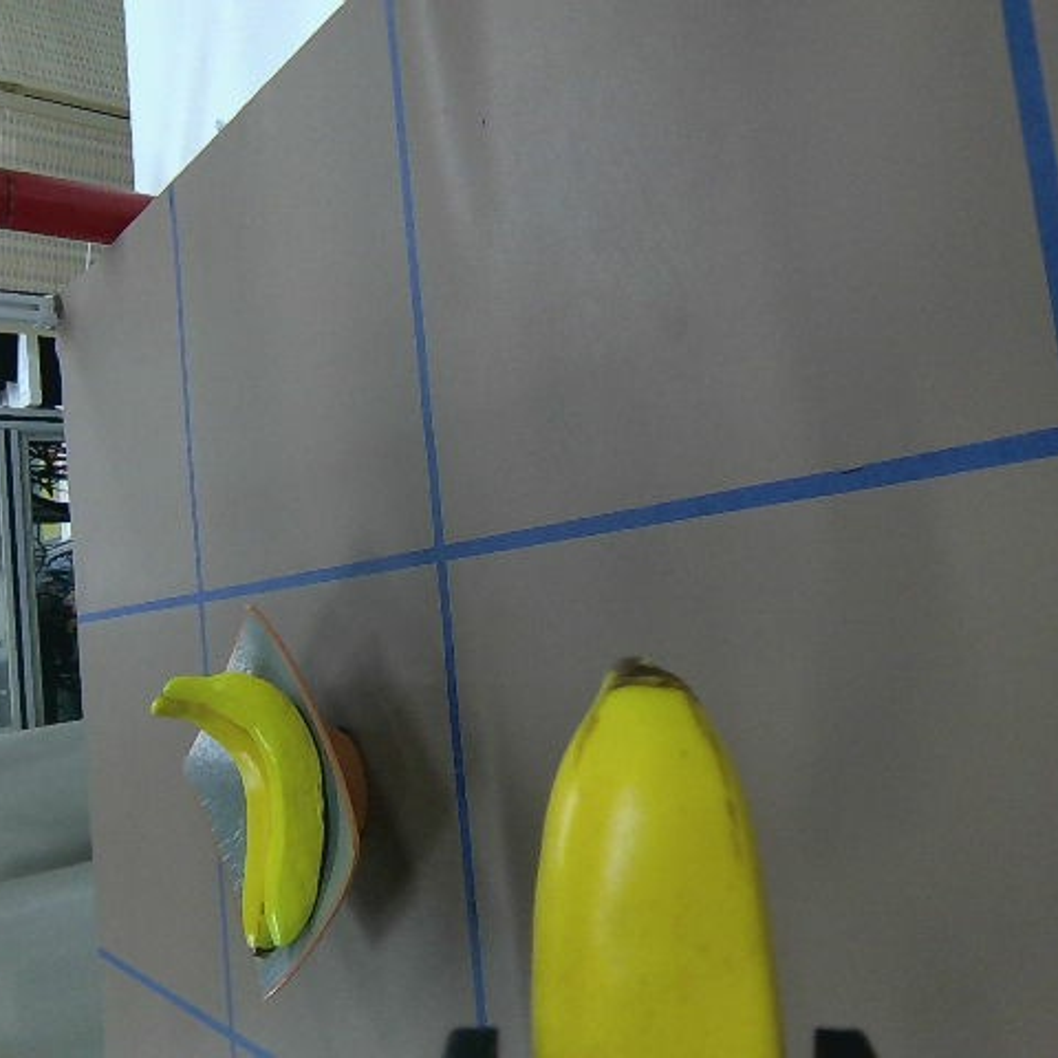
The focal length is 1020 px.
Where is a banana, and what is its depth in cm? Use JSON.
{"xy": [655, 964], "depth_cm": 14.3}
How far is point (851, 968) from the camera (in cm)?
42.8
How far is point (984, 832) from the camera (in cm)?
38.2
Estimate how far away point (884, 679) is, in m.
0.41
